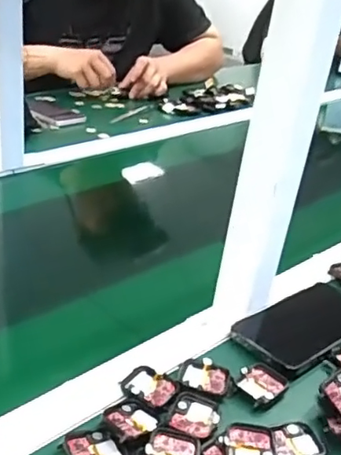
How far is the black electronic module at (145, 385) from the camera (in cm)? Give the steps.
Edges: (126, 376), (173, 398)
Physical span ≈ 4.3 cm
Span in pixels = √((173 - 126)² + (398 - 376)²) = 52 px
Focal length ≈ 580 px
Depth = focal length × physical span / span in pixels = 580 × 4.3 / 52 = 48.0 cm
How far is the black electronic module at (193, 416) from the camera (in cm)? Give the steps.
Edges: (170, 407), (218, 427)
Physical span ≈ 4.1 cm
Span in pixels = √((218 - 170)² + (427 - 407)²) = 52 px
Depth = focal length × physical span / span in pixels = 580 × 4.1 / 52 = 45.7 cm
